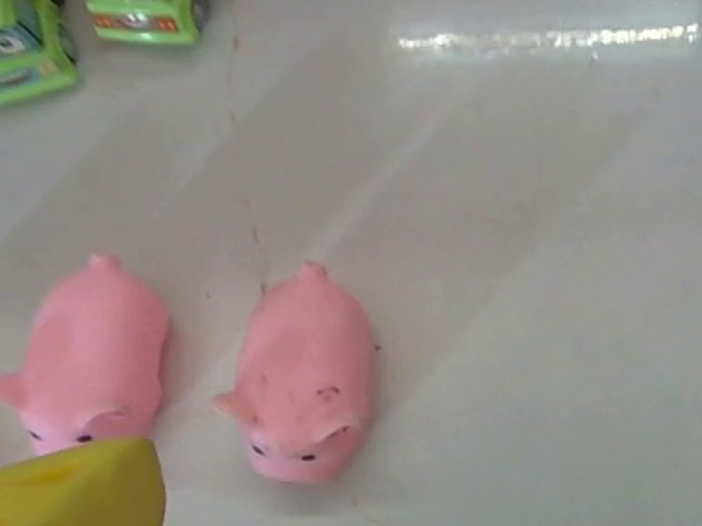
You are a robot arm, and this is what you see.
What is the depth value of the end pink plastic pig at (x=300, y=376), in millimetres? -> Approx. 163 mm
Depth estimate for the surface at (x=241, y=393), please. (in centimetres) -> Approx. 16.7 cm
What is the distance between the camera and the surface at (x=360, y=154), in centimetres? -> Approx. 19.8 cm
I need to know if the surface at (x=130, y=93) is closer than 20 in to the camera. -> Yes
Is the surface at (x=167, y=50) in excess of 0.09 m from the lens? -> Yes
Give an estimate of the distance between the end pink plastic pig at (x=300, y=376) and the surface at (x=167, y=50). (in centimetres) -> Approx. 10.8 cm
